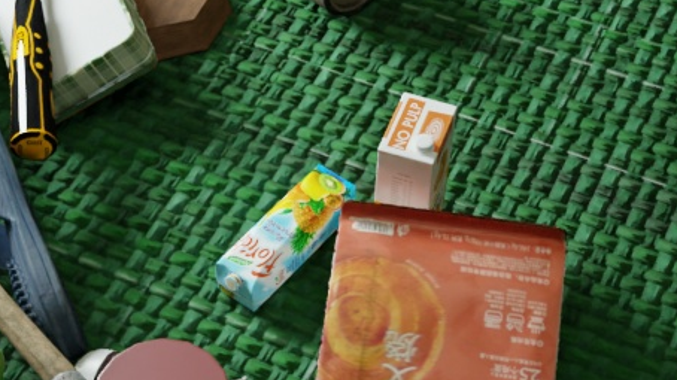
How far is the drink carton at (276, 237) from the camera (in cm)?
102.4
